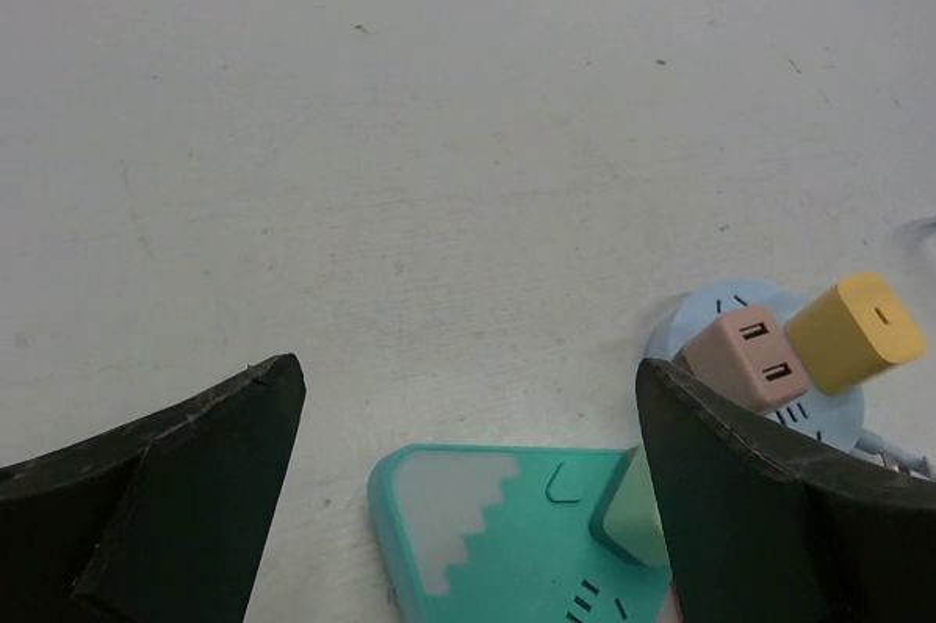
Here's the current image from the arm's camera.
Please report the distance between the lens and the teal power strip.
about 21.3 centimetres
Measure the sideways offset of the teal socket block at pixel x=628, y=520 from the jaws.
5.5 centimetres to the right
Which way to the teal power strip from the tool tip, left or right?
right
Does the yellow charger appear on the right-hand side relative to the gripper?
yes
